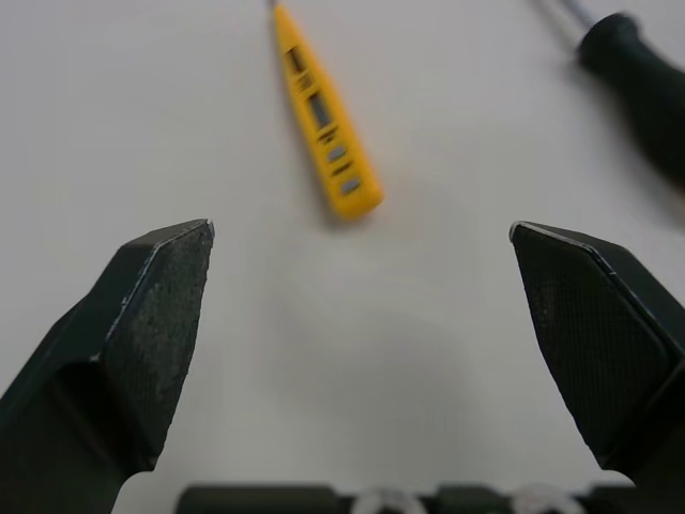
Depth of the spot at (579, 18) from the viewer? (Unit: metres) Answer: Looks like 0.17 metres.
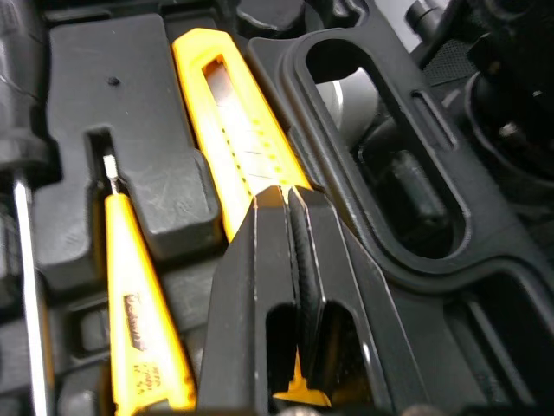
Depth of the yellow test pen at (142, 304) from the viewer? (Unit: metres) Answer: Looks like 0.09 metres.
